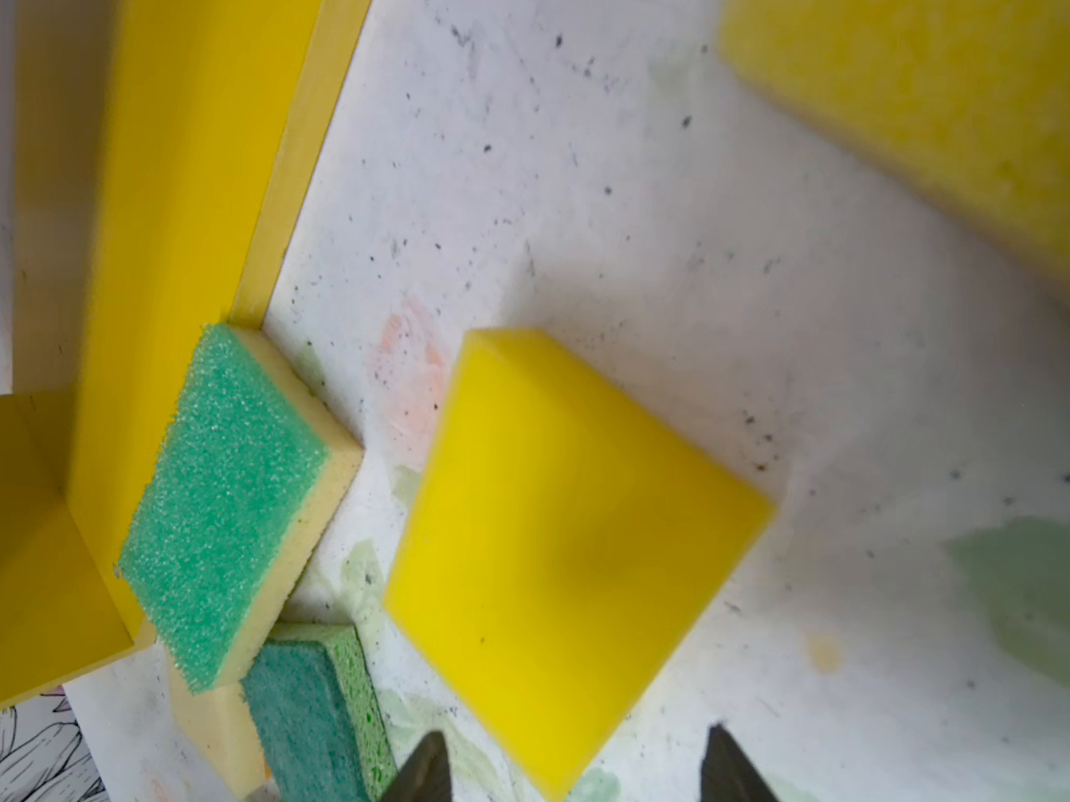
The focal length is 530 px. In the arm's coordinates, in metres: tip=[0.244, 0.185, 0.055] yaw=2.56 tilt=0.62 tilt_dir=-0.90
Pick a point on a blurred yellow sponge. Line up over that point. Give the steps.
Blurred yellow sponge: at (570, 543)
Going straight down, the gripper lands at: (626, 688)
Error right in the image ~ -0.015 m
Error up in the image ~ 0.026 m
Image right, in the arm's axes = (cos(yaw), sin(yaw)) = (cos(2.56), sin(2.56)) = (-0.836, 0.549)
Image up, in the arm's axes = (-sin(yaw), cos(yaw)) = (-0.549, -0.836)
Move = error right * image right + error up * image up = -0.015 * (-0.836, 0.549) + 0.026 * (-0.549, -0.836) = (-0.002, -0.030) m
Target = tip + move = (0.244, 0.185) + (-0.002, -0.030) = (0.242, 0.155) m
Length of the move = sqrt((-0.002)**2 + (-0.030)**2) = 0.030 m
Lined up before moving (within 0.02 m)? 0.030 >= 0.02, so no
